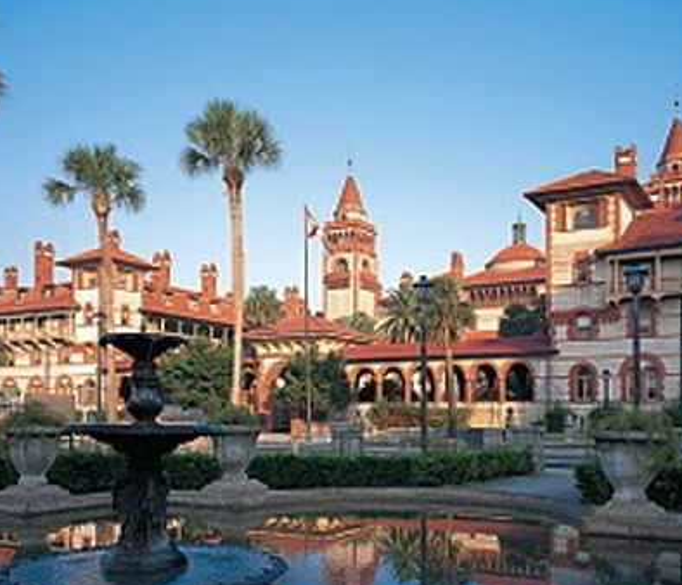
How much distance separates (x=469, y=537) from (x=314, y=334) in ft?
141

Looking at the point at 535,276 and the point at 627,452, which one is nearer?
the point at 627,452

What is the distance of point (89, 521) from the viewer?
571 inches

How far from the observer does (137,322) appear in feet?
208

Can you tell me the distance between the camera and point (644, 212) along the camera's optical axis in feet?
158

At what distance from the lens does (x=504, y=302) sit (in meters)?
74.3

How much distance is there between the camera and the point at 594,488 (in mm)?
14154

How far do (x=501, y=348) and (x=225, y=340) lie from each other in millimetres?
24001

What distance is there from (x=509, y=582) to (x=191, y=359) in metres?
44.0

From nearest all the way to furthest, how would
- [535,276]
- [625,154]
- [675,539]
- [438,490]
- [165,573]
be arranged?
[165,573] < [675,539] < [438,490] < [625,154] < [535,276]

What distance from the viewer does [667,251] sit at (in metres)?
42.8

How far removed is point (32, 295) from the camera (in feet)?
222

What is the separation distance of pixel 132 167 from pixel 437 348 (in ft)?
78.9

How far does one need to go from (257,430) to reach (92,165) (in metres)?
24.7

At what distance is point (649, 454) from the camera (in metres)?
12.6

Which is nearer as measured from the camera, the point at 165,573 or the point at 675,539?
the point at 165,573

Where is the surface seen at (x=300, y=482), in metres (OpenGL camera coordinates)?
(-0.91, -4.31, -17.47)

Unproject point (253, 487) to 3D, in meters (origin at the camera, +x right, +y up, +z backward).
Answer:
(-1.84, -4.13, -16.36)

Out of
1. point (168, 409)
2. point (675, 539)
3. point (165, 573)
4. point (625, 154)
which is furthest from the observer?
point (625, 154)

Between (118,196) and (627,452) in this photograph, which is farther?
(118,196)

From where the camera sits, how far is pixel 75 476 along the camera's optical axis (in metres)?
16.5

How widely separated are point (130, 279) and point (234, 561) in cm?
5678

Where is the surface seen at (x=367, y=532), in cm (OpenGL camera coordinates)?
(47, -418, -1333)
